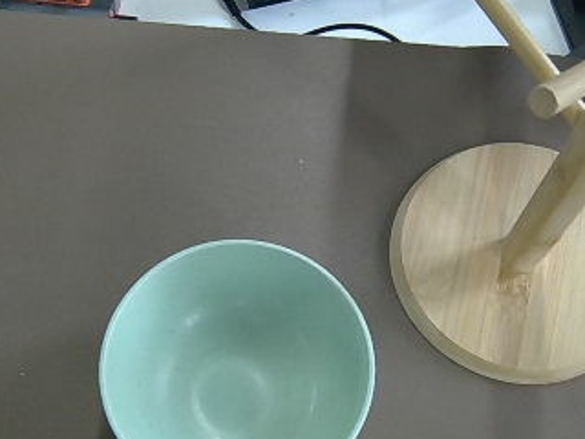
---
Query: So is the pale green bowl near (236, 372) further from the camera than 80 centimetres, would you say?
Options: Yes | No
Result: No
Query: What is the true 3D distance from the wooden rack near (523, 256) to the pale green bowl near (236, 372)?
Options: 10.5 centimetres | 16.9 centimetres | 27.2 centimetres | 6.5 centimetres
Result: 16.9 centimetres
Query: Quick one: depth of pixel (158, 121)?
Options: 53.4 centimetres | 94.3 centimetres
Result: 53.4 centimetres
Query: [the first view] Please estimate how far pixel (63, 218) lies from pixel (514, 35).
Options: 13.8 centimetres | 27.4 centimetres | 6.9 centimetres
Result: 27.4 centimetres
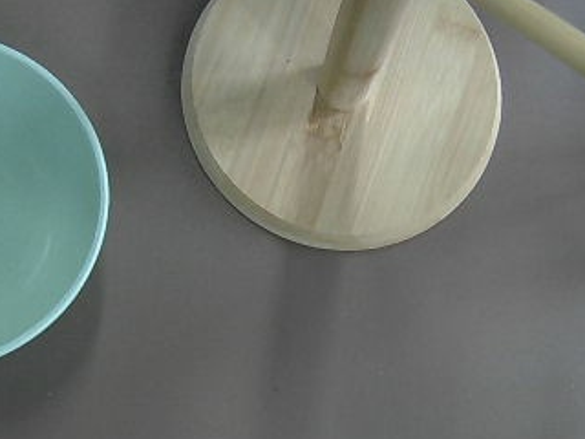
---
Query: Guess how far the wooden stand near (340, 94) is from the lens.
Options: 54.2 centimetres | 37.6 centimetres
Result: 37.6 centimetres
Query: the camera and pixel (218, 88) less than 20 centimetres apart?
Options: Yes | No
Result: No
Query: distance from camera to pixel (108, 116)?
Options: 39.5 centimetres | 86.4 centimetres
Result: 39.5 centimetres
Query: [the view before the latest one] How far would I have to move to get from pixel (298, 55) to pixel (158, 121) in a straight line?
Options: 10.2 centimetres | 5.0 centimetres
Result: 10.2 centimetres
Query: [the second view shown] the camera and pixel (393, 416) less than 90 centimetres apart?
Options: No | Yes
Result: Yes
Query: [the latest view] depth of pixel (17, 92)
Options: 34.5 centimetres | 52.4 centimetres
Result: 34.5 centimetres
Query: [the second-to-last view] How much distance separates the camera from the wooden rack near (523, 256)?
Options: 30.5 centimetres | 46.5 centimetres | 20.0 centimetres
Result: 46.5 centimetres
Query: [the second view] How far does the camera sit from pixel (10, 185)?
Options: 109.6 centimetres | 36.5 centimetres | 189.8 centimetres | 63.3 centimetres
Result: 36.5 centimetres
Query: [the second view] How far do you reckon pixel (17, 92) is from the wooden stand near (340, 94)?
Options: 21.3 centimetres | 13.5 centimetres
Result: 13.5 centimetres
